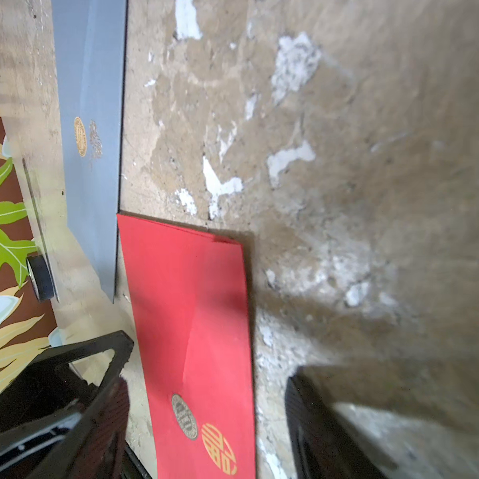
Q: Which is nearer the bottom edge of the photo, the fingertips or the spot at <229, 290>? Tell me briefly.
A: The fingertips are closer to the bottom edge than the spot at <229, 290>.
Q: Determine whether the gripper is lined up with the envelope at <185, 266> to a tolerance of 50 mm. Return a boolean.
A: true
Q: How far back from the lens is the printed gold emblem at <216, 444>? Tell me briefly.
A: Maybe 138 mm.
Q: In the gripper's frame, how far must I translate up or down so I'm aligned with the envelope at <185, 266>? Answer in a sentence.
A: The gripper should go 22 mm up.
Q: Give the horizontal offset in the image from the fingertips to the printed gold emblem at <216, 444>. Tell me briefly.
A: About 5 mm right.
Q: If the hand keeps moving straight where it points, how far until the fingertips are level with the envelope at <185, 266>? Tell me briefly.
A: 43 mm in the pointing direction.
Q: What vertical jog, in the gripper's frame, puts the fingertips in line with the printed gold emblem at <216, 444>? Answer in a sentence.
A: It's 62 mm down.
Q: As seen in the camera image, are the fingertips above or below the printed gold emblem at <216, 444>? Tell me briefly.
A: The fingertips appear above the printed gold emblem at <216, 444> in the camera image.
